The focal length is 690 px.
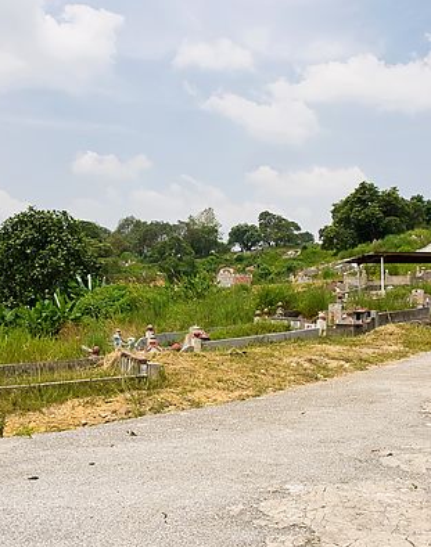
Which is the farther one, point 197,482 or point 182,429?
point 182,429

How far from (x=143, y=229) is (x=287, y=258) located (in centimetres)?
2688

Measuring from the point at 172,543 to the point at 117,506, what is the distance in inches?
29.0

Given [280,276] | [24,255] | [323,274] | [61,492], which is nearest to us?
[61,492]

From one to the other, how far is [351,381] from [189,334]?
10.4 ft

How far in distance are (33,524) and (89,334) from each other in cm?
832

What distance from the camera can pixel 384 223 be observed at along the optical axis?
147ft

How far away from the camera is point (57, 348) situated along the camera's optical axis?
10243 millimetres

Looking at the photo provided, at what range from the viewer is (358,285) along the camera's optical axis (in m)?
22.0

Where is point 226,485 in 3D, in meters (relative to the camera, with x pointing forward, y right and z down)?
(4.46, 0.07, 1.36)

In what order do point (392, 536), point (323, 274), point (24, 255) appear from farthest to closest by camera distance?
1. point (323, 274)
2. point (24, 255)
3. point (392, 536)

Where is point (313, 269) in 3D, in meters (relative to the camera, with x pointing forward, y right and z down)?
(33.97, 4.89, -0.21)

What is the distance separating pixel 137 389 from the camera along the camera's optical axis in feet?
26.1

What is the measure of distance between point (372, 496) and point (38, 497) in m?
2.04

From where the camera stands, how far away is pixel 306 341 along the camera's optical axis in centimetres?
1251

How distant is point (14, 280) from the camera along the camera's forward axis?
2190 centimetres

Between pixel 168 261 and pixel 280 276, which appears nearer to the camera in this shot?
pixel 280 276

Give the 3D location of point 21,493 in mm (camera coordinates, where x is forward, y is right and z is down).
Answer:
(4416, -1215, 1383)

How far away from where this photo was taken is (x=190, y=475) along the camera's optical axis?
471cm

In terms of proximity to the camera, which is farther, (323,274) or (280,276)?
(280,276)

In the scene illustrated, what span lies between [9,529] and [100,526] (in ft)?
1.59

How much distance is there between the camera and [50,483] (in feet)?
15.2

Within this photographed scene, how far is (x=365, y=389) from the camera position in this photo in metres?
8.47
